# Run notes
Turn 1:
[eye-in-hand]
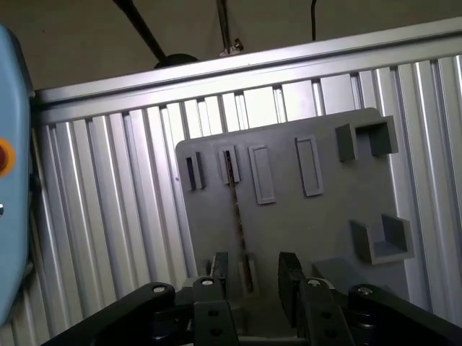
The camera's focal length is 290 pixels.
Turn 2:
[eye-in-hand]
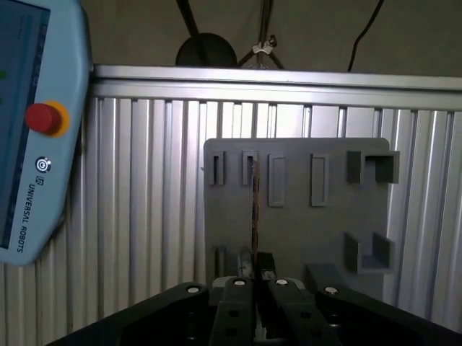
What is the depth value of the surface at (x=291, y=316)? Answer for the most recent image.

90 millimeters

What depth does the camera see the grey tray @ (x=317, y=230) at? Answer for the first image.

285 millimeters

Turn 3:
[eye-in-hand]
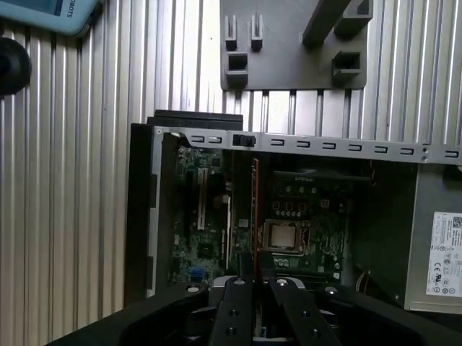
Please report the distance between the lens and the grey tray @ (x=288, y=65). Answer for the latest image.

402 millimeters

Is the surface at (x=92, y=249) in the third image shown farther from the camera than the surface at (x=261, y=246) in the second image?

yes

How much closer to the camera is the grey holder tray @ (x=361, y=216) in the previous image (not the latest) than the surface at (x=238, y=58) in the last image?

54 millimeters

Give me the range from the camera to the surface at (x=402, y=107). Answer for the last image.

403 millimeters

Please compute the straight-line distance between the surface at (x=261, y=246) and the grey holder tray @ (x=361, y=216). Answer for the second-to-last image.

119 millimeters

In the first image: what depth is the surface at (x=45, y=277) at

303 millimeters

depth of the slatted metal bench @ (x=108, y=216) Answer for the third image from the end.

300 millimeters

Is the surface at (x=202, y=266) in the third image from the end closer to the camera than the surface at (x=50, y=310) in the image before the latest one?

yes

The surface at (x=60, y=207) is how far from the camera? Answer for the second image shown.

307 millimeters

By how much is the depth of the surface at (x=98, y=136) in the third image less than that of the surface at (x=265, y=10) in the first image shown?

642 millimeters

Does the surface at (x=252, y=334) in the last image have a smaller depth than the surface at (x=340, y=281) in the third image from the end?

yes

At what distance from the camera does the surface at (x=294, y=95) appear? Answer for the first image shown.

289 millimeters

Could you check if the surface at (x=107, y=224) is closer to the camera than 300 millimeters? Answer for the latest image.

no

